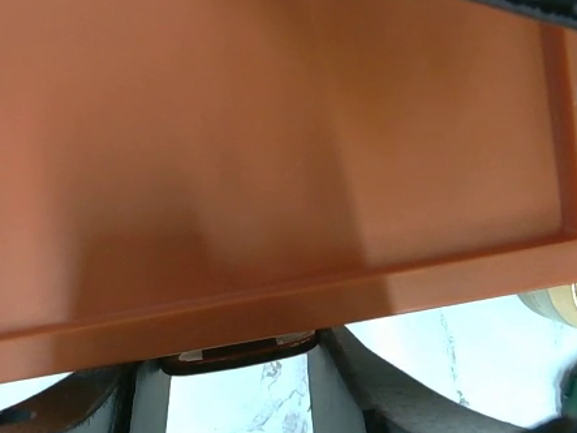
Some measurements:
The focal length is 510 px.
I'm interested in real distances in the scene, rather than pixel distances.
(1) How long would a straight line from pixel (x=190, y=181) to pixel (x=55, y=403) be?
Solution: Roughly 4.5 cm.
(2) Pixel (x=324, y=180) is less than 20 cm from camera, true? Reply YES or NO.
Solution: YES
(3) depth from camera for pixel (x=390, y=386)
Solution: It's 8.9 cm away.
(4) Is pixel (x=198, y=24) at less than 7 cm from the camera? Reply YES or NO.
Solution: NO
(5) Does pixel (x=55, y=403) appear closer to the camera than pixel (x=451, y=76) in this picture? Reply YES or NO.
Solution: YES
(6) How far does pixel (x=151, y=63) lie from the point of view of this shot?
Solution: It's roughly 9.3 cm from the lens.
